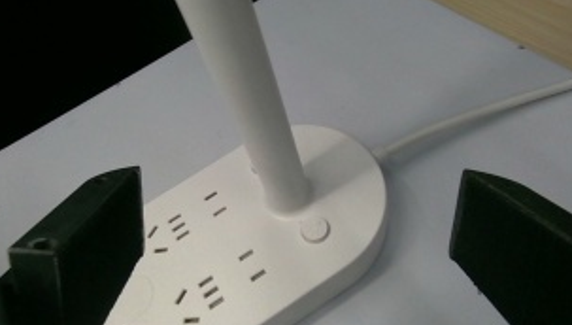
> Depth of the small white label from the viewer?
I can't find the small white label in this picture.
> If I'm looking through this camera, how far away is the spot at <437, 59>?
The depth is 306 mm.
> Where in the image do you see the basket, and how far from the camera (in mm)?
I don't see any basket in this image.
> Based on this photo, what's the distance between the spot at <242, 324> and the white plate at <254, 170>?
I'd need a view that shows the white plate, and this one doesn't.
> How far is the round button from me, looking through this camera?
I'd estimate 212 mm.
